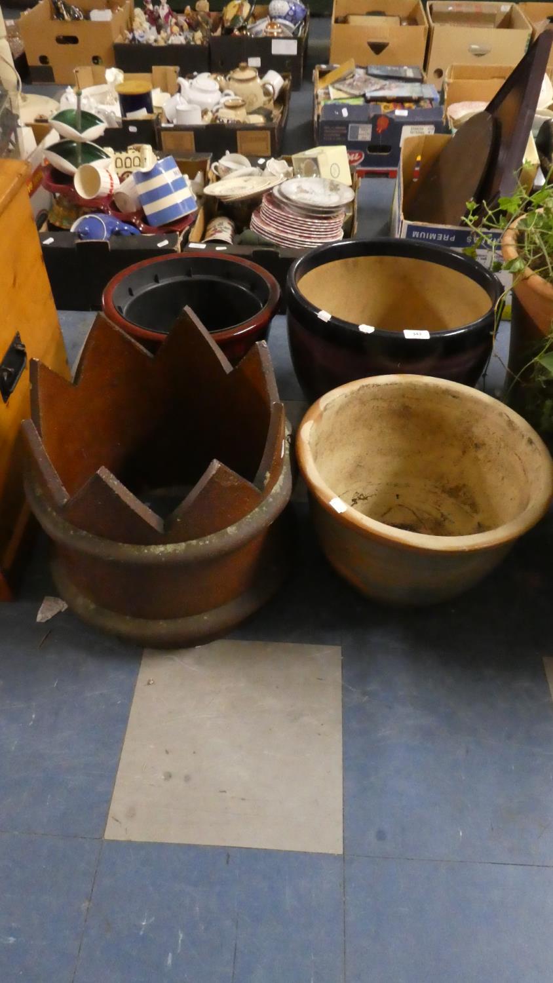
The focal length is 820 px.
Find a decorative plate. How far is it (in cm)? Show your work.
Position in the image: (316, 192)
Opposite edges: (279, 189), (354, 196)
Size in pixels = sqrt((354 - 279)^2 + (196 - 189)^2) = 75 px
Physical size: about 18.4 cm
Depth = focal length * physical size / size in pixels = 820 * 18.4 / 75 = 201.2 cm
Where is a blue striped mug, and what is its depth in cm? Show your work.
Position in the image: (164, 192)
Opposite edges: (154, 164), (175, 221)
Size in pixels = sqrt((175 - 154)^2 + (221 - 164)^2) = 61 px
Physical size: about 14.3 cm
Depth = focal length * physical size / size in pixels = 820 * 14.3 / 61 = 192.2 cm
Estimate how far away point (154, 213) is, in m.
1.936
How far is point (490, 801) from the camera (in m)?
1.222
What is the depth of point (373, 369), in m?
1.420
